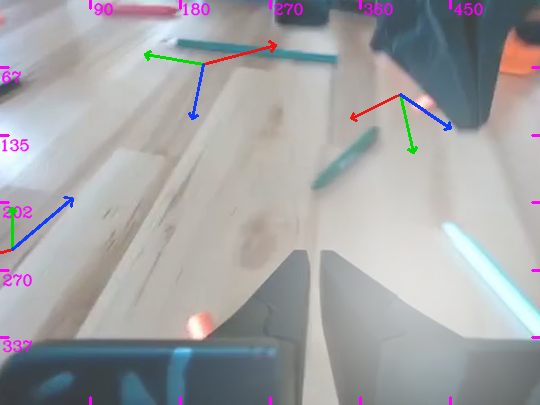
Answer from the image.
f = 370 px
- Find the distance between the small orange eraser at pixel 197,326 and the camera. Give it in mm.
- 159 millimeters
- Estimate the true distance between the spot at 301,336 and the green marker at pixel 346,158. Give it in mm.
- 198 millimeters
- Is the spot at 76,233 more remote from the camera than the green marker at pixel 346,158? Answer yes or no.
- No
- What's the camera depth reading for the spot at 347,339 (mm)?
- 75 millimeters
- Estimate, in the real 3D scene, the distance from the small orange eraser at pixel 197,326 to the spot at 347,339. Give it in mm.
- 100 millimeters
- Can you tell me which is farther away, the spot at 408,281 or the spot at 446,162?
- The spot at 446,162
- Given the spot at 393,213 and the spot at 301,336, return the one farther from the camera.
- The spot at 393,213
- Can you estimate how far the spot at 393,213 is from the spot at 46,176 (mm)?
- 209 millimeters
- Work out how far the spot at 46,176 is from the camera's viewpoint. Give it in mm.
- 222 millimeters
